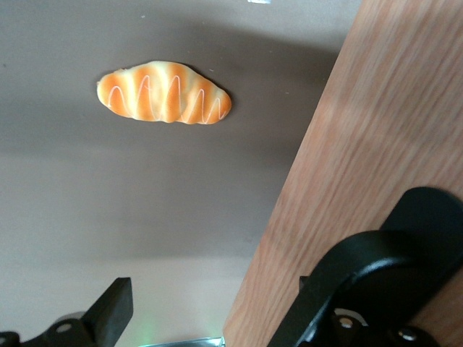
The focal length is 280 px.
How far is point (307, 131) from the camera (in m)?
0.171
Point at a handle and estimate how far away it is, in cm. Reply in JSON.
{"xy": [434, 217], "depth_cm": 9.6}
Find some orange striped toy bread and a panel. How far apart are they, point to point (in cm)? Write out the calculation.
Orange striped toy bread: pixel (165, 101), depth ~ 27.7 cm
Panel: pixel (361, 144), depth ~ 13.0 cm
Offset in the image plane ~ 14.0 cm
Depth offset = 27.7 - 13.0 = 14.7 cm
Straight-line distance = sqrt(offset in the image plane**2 + depth offset**2) = sqrt(14.0**2 + 14.7**2) = 20.3 cm
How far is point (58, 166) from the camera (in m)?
0.325
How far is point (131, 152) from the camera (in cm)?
33.7
